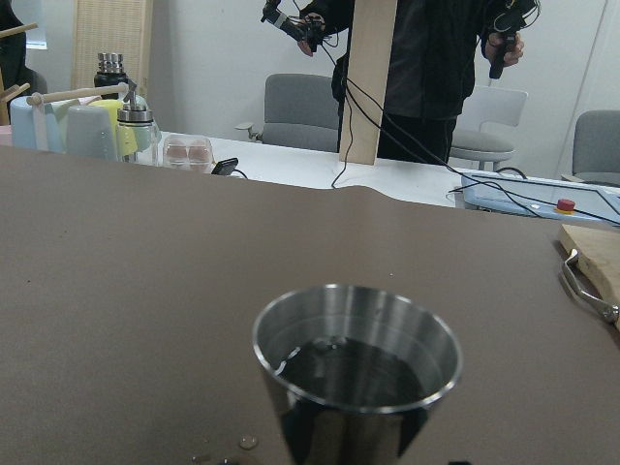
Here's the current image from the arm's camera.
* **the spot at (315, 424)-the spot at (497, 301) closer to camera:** the spot at (315, 424)
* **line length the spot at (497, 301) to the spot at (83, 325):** 300 millimeters
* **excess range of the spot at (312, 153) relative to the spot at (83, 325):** 950 millimeters
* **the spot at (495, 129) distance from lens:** 2173 millimeters
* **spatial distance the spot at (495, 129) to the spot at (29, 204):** 2134 millimeters
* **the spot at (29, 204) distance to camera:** 462 millimeters
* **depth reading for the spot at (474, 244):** 461 millimeters
